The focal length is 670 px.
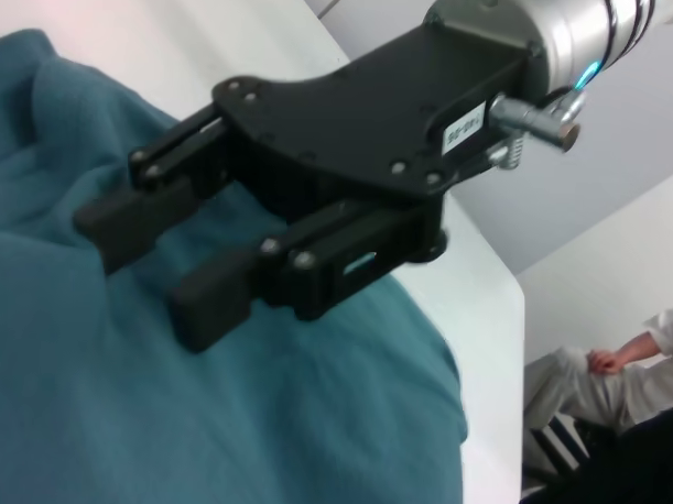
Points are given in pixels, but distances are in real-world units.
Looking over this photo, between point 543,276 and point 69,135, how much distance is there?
230.5 centimetres

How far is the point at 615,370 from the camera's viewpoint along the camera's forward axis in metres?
1.974

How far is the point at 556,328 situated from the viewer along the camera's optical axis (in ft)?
8.004

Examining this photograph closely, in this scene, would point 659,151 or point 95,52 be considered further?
point 659,151

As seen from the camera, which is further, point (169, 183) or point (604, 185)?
point (604, 185)

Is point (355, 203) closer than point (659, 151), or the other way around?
point (355, 203)

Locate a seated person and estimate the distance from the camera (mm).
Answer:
(604, 373), 1975 mm

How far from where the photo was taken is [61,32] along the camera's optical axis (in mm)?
315

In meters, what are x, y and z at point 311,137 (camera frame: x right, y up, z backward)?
(-0.007, 0.032, -0.185)

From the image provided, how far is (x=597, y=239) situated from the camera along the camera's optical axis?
2.300m

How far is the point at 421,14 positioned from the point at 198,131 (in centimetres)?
59.8

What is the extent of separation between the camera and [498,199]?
0.778 m

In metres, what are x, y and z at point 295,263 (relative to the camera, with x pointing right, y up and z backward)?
(-0.010, -0.003, -0.159)

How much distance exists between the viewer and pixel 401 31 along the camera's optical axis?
0.754 metres

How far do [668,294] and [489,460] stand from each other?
2.153m

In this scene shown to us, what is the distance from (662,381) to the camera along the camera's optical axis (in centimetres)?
190.1

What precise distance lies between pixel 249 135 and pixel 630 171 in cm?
64.3

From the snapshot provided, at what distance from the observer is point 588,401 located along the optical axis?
2.007m
